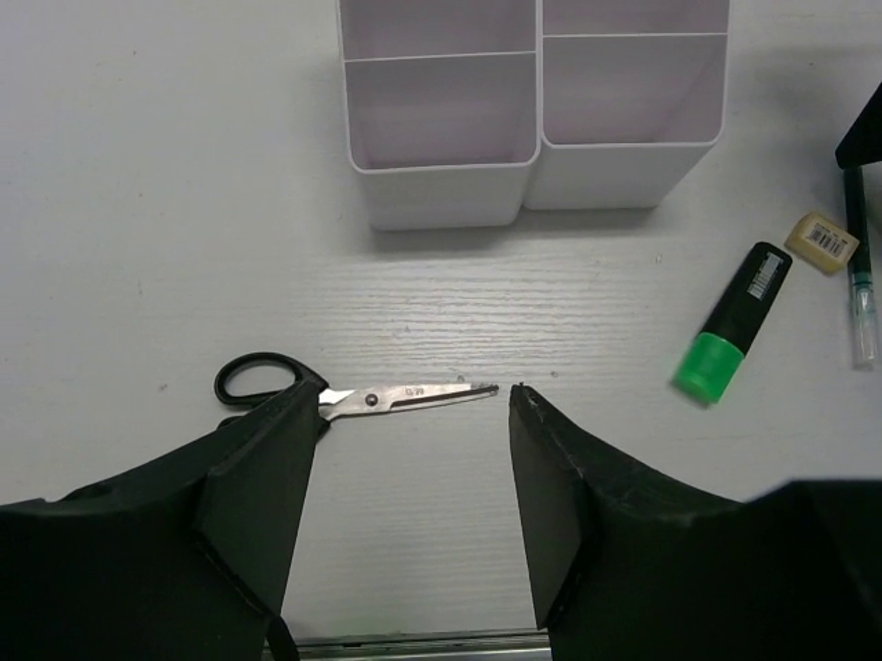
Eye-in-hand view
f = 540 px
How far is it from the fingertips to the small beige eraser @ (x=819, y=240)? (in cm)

30.1 cm.

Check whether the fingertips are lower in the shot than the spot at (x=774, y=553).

No.

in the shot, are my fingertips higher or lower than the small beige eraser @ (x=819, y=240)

Lower.

